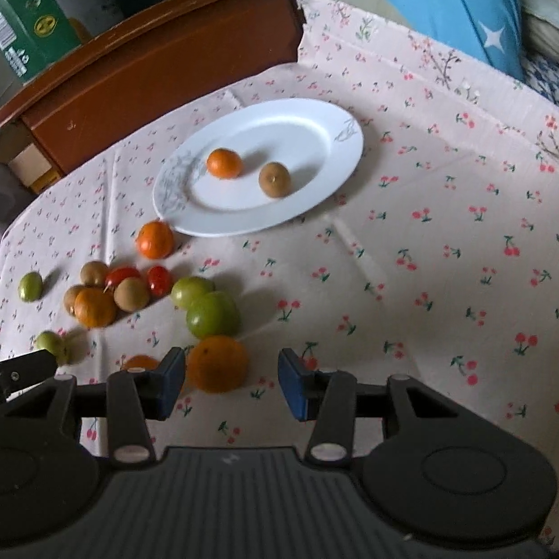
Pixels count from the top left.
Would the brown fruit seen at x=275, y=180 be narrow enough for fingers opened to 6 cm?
yes
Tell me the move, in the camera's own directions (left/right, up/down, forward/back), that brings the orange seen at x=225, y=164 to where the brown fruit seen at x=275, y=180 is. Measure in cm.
right: 3.8 cm; down: 2.5 cm; back: 3.7 cm
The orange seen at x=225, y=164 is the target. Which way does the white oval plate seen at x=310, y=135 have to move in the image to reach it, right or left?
left
